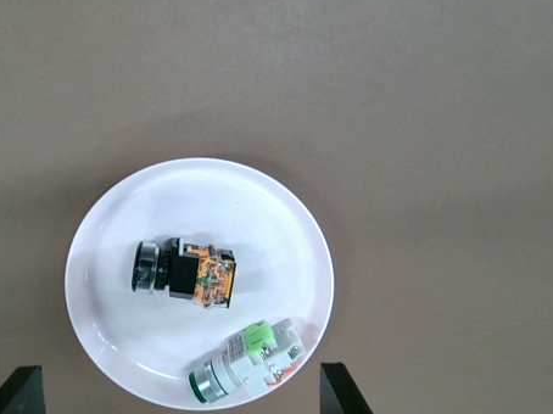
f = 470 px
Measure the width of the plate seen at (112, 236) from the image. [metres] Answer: 0.186 metres
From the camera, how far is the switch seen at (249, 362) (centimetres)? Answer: 31.8 centimetres
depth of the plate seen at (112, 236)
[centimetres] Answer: 32.9 centimetres
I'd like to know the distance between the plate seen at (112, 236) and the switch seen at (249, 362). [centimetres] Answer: 12.7 centimetres
